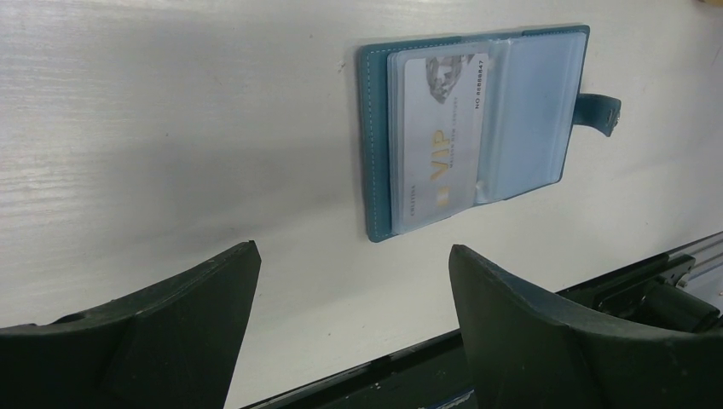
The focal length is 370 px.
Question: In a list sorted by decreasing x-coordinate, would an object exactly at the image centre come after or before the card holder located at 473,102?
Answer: After.

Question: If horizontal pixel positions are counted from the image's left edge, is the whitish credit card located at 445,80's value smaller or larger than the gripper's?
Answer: Larger.

